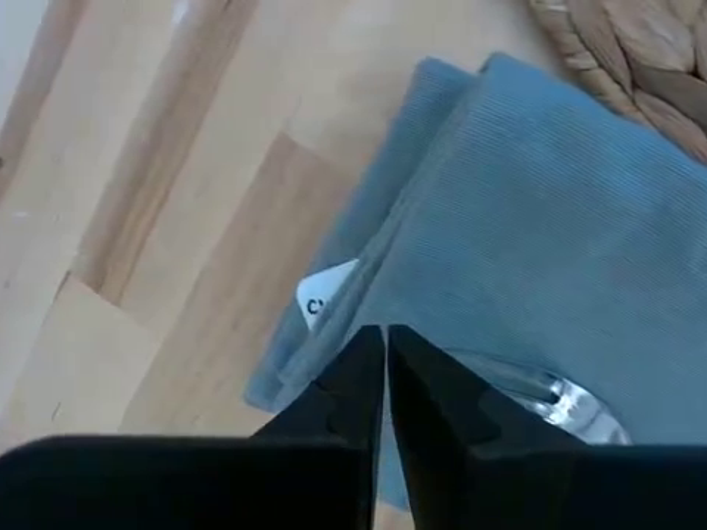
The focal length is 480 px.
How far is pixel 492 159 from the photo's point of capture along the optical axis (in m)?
0.11

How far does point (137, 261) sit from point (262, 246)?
50 mm

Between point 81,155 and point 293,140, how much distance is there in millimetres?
82

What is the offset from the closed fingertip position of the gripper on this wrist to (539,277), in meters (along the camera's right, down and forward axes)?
(0.039, -0.017, 0.009)

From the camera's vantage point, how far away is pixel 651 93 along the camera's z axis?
12.1cm

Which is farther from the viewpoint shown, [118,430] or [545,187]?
[118,430]

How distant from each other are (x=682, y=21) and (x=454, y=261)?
0.08 metres

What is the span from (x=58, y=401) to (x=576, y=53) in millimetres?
221

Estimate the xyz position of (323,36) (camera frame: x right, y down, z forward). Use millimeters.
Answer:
(-9, -71, 147)

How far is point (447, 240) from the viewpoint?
12.0 cm

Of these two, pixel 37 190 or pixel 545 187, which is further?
pixel 37 190

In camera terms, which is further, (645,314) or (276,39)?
(276,39)

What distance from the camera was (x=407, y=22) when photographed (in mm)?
142

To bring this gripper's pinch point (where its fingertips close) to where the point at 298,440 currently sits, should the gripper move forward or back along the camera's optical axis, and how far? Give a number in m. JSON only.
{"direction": "back", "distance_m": 0.074}

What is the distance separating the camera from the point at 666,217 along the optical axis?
0.11 metres

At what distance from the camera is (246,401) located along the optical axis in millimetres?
168

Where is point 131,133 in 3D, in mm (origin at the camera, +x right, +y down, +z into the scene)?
(-78, -46, 166)

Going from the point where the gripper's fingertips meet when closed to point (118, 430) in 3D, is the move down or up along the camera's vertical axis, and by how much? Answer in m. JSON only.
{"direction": "down", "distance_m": 0.046}

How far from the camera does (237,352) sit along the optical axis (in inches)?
6.70

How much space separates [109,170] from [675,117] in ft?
0.57

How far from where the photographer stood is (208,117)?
15.9 cm

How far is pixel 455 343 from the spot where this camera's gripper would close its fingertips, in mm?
26

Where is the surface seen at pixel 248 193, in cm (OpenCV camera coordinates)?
(-3.6, -2.4, 16.0)

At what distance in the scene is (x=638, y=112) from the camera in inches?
4.83

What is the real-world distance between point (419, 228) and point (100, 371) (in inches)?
5.58
